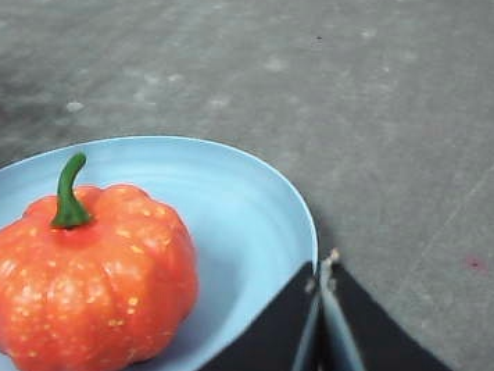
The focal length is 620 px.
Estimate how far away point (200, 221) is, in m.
0.325
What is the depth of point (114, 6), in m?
0.589
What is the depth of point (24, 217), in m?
0.253
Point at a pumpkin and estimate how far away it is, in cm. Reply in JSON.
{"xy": [86, 285], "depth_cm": 22.2}
